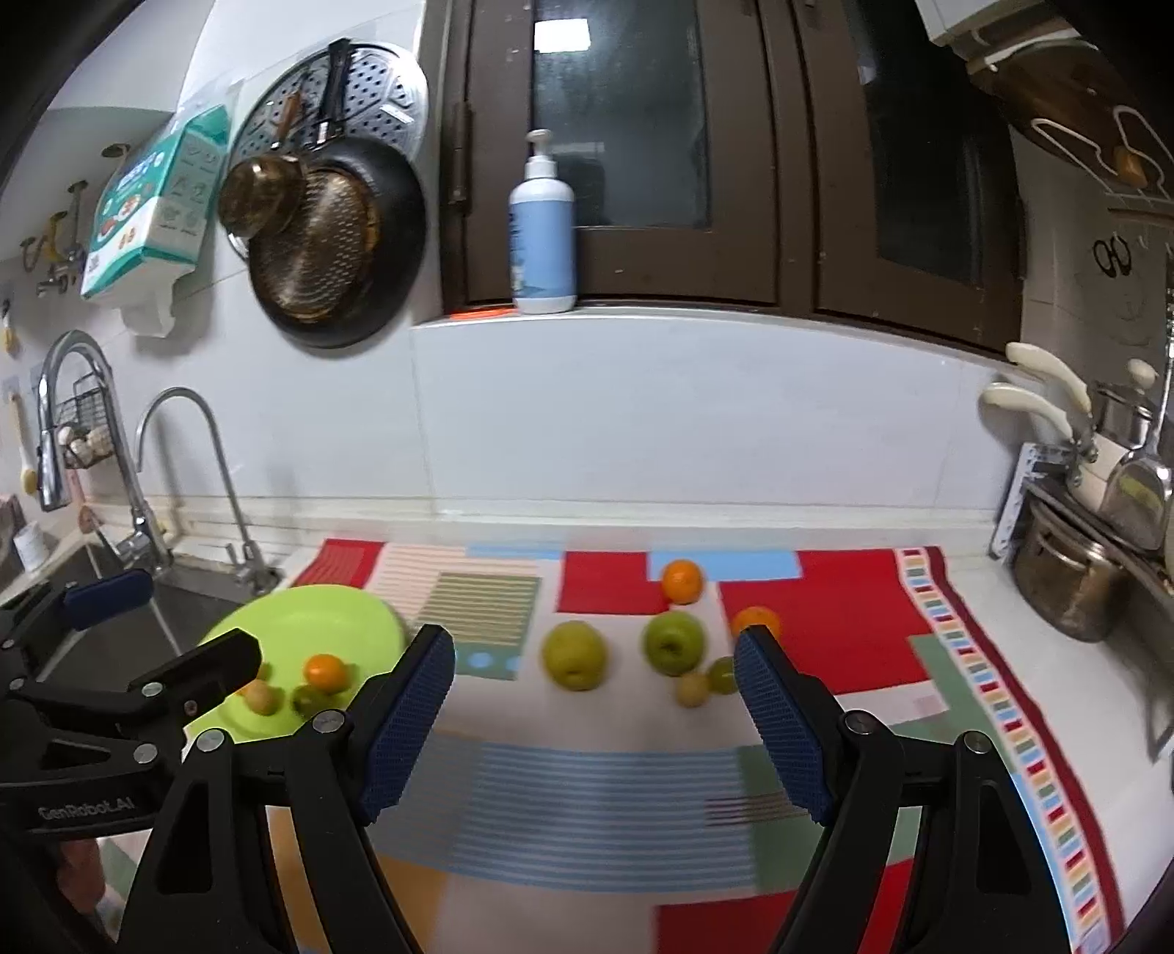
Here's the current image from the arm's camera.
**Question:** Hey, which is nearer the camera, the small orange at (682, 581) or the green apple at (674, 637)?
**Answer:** green apple

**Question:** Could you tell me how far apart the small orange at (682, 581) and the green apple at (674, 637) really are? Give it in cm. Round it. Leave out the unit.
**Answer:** 9

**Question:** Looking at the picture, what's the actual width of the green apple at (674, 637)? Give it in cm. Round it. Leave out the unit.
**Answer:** 5

